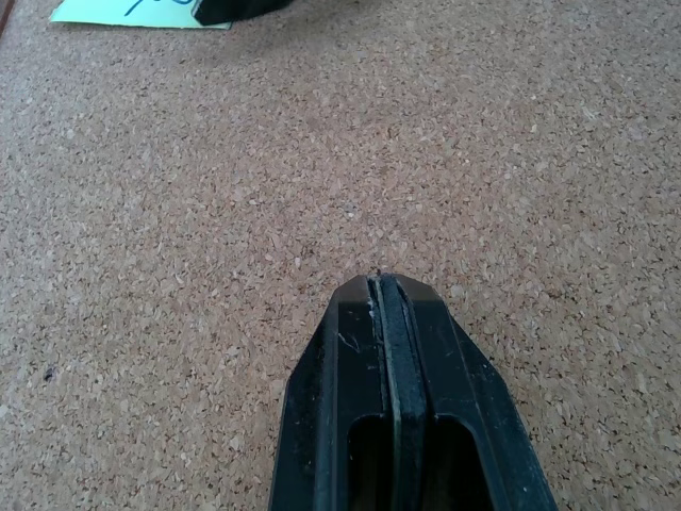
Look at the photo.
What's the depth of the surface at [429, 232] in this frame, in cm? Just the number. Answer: 11.3
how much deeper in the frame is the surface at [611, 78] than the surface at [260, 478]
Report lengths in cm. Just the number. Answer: 3.4
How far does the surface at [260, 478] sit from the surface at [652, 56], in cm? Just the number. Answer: 16.2
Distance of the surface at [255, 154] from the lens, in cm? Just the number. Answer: 13.2
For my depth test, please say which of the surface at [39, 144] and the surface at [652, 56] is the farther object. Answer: surface at [39, 144]
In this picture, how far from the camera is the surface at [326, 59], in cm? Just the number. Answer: 14.6
